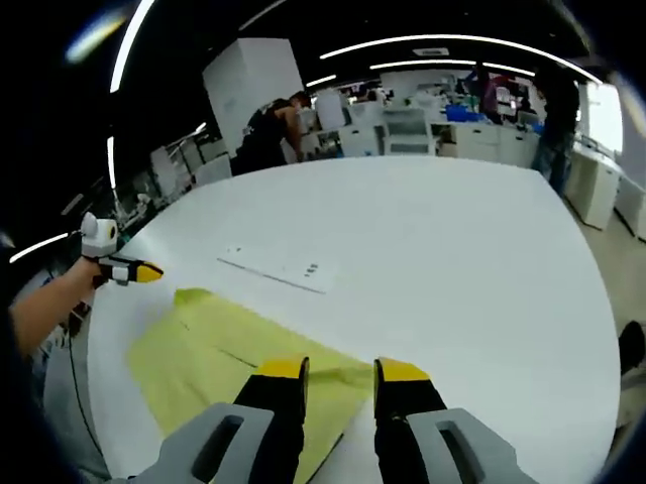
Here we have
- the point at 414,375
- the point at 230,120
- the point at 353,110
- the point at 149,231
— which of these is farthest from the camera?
the point at 230,120

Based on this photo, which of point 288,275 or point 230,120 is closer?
point 288,275

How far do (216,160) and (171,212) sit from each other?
660 millimetres

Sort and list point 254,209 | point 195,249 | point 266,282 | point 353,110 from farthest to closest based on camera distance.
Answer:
point 353,110 → point 254,209 → point 195,249 → point 266,282

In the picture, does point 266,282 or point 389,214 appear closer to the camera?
point 266,282

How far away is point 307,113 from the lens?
2140mm

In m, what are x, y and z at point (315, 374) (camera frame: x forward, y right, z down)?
(0.173, -0.016, 0.107)

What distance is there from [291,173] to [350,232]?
0.552 metres

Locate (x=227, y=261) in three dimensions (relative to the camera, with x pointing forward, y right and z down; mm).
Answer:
(398, -215, 11)

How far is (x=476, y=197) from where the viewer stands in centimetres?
32.4

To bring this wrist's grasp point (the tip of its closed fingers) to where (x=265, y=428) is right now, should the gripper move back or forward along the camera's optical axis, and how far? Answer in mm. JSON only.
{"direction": "back", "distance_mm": 81}

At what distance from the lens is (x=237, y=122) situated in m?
2.468

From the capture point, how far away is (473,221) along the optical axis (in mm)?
272

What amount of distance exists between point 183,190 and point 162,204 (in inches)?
24.54

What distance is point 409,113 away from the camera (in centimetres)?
150.6

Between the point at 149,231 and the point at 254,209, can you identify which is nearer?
the point at 254,209

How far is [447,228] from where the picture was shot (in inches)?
11.05

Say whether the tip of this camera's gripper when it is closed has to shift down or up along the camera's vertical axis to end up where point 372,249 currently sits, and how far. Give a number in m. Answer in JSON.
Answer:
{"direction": "up", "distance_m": 0.065}

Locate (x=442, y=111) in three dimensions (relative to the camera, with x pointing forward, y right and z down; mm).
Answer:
(1441, 1003, -1334)

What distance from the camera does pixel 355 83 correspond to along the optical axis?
12.365 ft

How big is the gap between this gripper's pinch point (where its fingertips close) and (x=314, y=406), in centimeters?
8.0

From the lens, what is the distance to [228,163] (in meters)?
1.521

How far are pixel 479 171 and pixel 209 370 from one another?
0.662 metres

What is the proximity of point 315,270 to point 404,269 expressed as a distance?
0.405 ft

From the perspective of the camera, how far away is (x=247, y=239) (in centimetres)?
45.0

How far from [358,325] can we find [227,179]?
4.335 feet

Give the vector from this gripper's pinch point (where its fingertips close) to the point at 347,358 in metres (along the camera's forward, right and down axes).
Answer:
(0.051, 0.002, 0.038)
